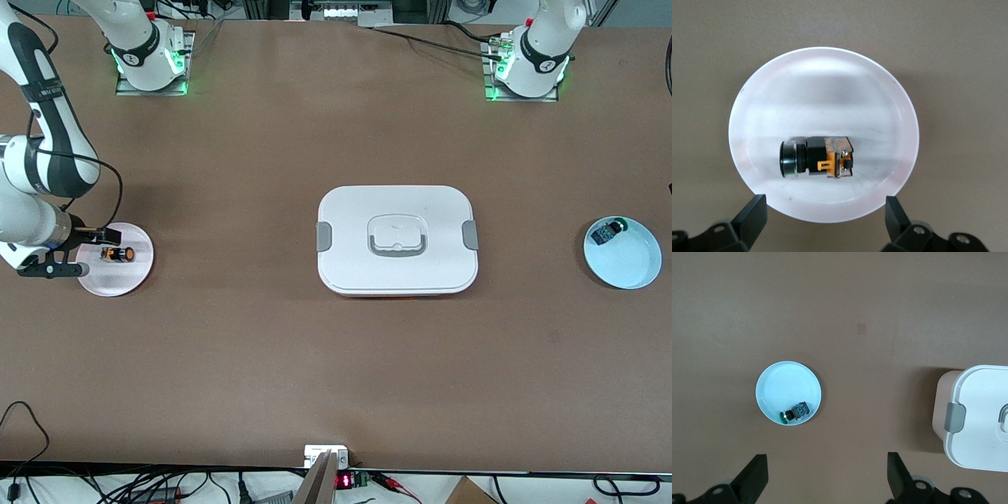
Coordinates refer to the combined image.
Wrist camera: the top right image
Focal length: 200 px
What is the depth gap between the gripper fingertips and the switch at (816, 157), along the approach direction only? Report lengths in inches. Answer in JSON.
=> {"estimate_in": 1.0}
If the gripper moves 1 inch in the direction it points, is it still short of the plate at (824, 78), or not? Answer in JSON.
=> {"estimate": true}
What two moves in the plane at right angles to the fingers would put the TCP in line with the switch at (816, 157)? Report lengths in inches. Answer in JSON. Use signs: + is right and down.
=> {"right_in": -0.5, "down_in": -1.1}
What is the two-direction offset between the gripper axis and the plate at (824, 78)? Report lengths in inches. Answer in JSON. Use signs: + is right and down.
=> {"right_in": -0.2, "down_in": -4.0}
